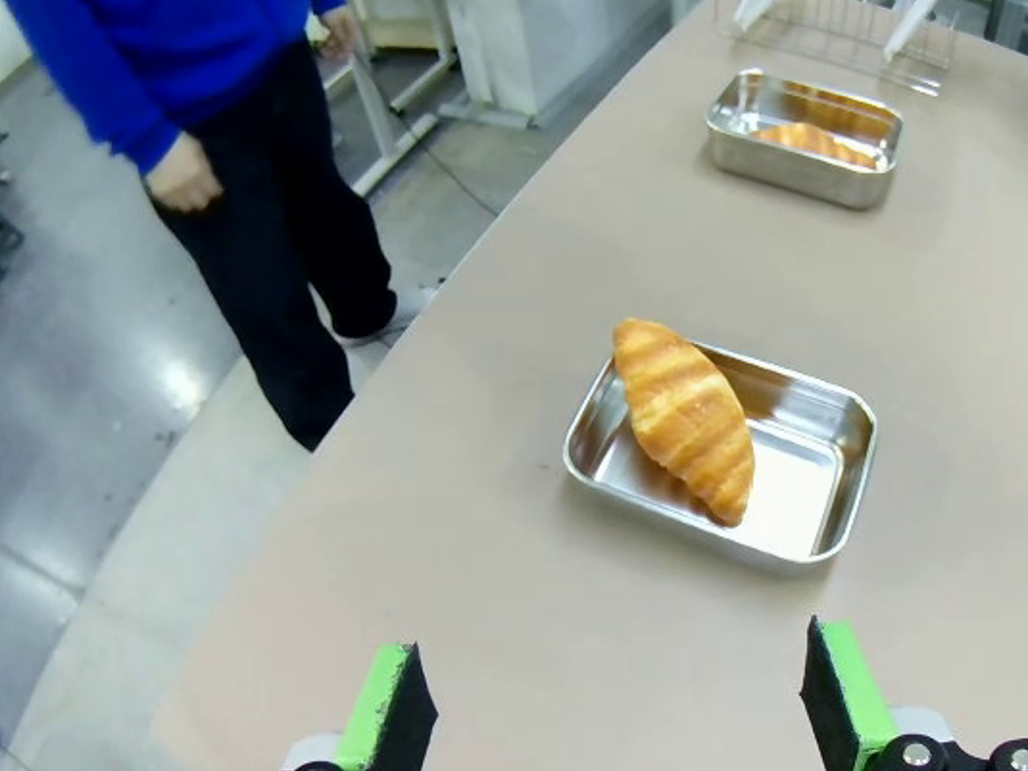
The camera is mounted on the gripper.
true width of the croissant near (686, 414) ... 6.9 cm.
depth at the croissant near (686, 414) ... 42.4 cm.
the croissant near (686, 414) measured length ... 12.6 cm.
